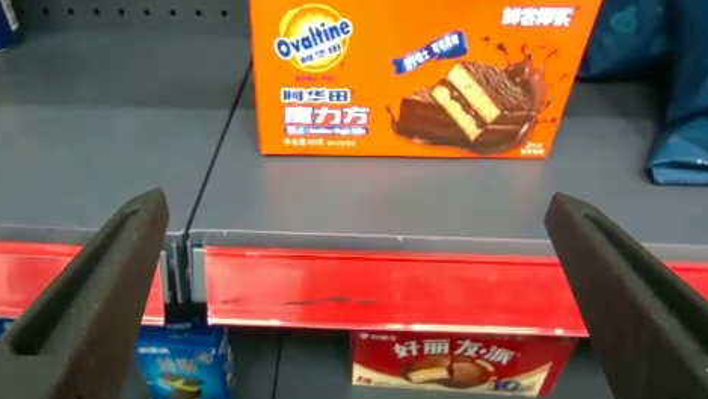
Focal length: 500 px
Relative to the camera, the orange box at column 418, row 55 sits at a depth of 271 mm.
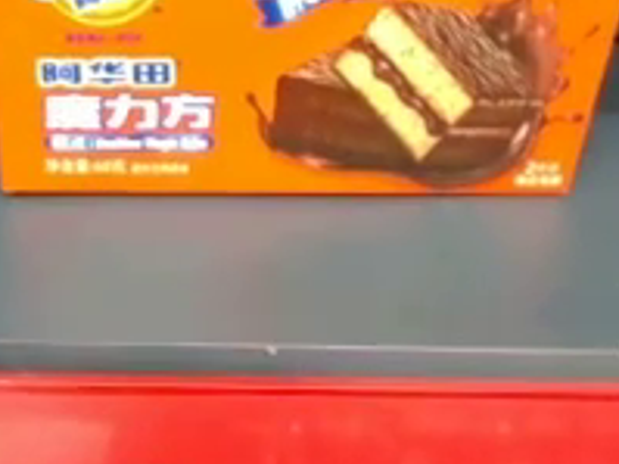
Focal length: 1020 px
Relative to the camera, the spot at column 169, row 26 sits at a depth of 285 mm.
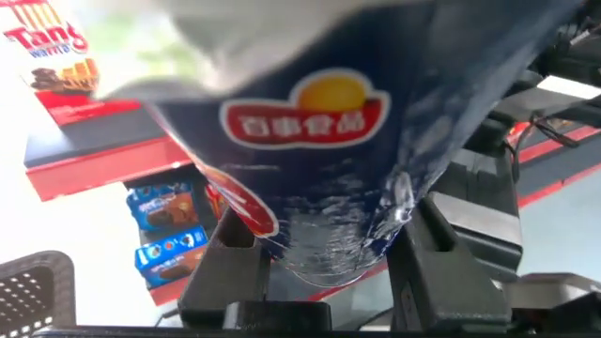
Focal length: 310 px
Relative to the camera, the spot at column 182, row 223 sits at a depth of 689 mm.
